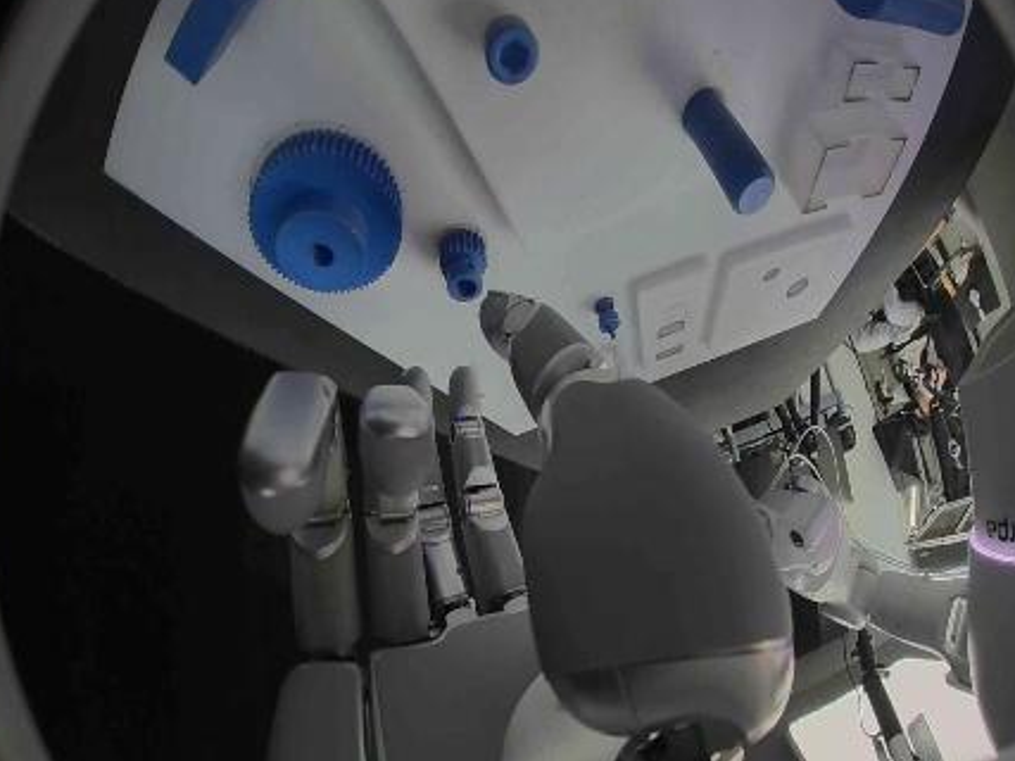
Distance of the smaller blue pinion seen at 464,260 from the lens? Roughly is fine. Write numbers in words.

Thirteen centimetres

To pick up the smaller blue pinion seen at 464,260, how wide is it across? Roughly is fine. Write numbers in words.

Two centimetres

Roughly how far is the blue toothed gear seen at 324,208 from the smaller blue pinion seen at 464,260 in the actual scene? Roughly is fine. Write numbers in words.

Six centimetres

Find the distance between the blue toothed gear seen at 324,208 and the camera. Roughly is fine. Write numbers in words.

Eight centimetres

